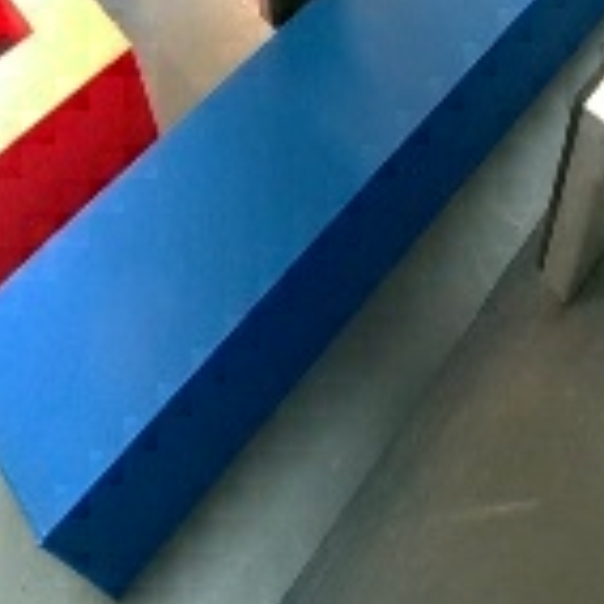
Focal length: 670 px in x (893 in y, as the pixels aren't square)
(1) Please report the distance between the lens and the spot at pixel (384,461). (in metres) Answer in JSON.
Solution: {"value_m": 0.139}
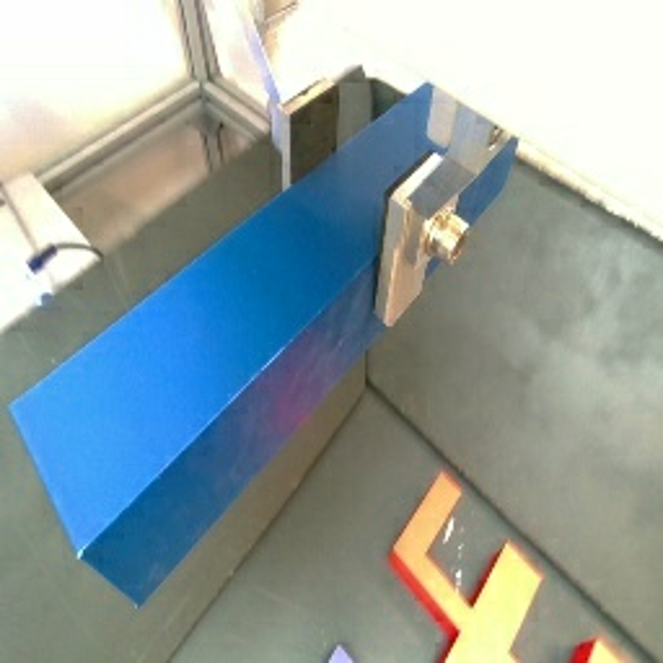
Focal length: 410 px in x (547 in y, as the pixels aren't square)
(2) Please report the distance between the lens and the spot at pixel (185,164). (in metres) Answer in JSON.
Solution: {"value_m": 0.723}
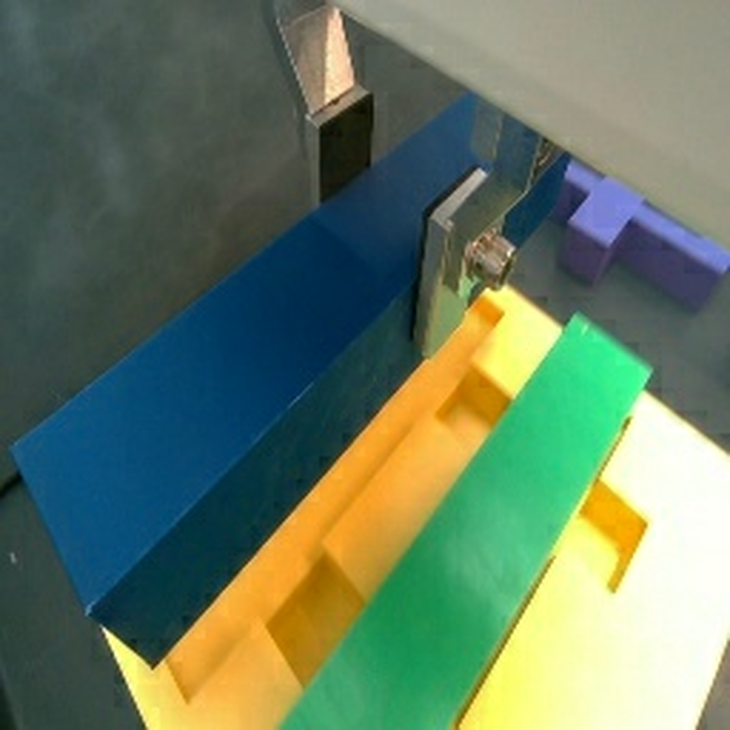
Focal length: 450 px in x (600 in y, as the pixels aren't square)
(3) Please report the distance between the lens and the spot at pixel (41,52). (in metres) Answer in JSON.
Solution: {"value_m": 0.265}
